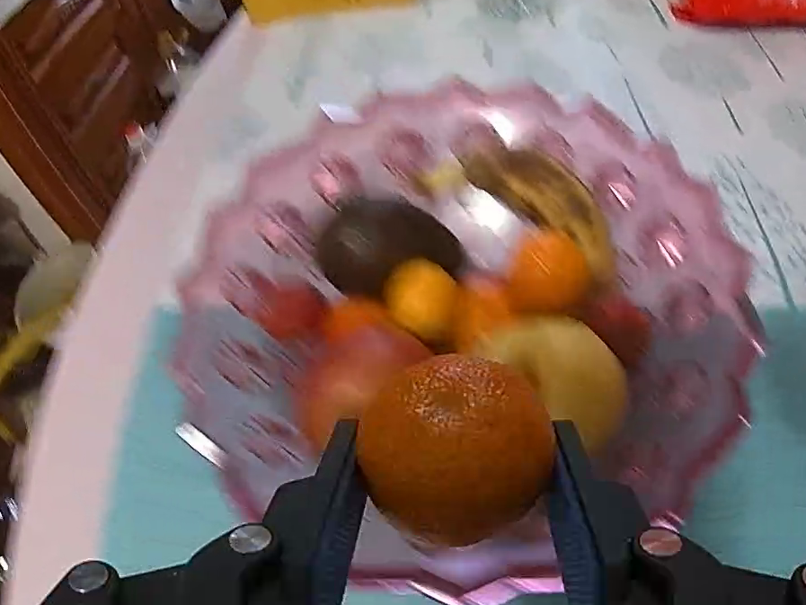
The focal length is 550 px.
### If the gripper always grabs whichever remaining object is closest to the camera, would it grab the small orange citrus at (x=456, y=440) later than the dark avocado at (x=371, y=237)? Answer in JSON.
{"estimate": "no"}

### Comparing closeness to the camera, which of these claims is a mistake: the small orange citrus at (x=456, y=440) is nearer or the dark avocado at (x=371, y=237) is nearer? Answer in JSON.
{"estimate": "the dark avocado is nearer"}

